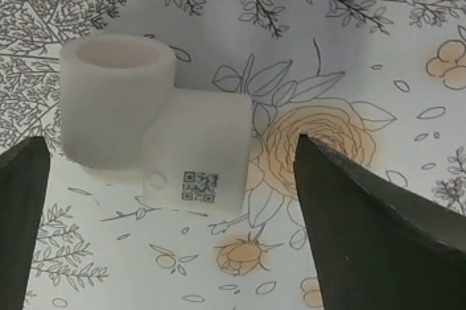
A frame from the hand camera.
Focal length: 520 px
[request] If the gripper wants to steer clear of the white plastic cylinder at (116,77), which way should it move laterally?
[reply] right
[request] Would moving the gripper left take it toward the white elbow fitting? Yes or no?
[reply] Yes
